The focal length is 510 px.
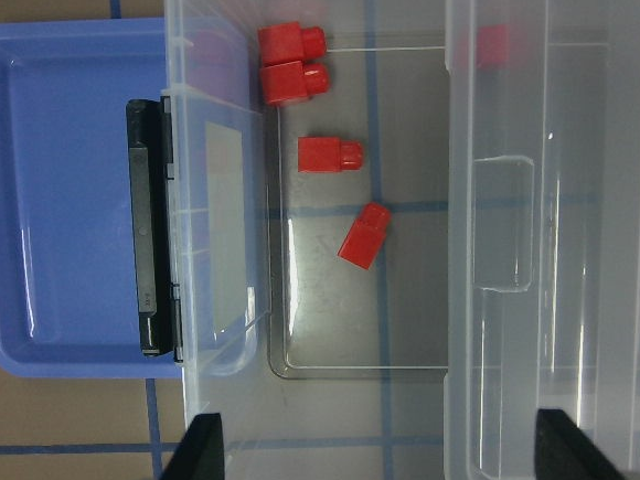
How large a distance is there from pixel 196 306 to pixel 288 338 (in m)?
0.185

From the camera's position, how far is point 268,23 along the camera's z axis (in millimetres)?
449

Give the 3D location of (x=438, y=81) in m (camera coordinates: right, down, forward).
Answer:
(0.109, -0.147, 0.468)

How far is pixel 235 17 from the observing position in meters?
0.398

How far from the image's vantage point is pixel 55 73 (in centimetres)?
49.7

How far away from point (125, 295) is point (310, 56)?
0.292 m

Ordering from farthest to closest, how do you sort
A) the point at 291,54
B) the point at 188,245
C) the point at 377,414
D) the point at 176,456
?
1. the point at 377,414
2. the point at 291,54
3. the point at 188,245
4. the point at 176,456

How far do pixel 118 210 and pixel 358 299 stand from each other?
0.819ft

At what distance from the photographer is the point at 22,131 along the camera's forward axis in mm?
505

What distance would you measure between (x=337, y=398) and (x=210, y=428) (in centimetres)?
39.3

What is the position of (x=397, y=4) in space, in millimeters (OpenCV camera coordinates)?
(69, -210, 454)

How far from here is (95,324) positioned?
1.711 ft

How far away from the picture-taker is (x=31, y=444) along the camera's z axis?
543mm

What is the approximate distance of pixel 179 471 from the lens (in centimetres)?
11.5

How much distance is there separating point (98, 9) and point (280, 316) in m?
0.339

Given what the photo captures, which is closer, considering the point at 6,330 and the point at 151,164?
the point at 151,164

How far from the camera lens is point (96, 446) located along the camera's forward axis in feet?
1.765

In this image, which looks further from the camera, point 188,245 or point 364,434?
point 364,434

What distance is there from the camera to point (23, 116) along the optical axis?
50.3 centimetres

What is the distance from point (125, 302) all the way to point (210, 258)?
0.665 feet

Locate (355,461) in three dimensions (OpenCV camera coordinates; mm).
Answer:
(36, 223, 515)

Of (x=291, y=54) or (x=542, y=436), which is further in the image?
(x=291, y=54)

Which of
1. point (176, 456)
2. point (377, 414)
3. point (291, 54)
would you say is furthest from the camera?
point (377, 414)
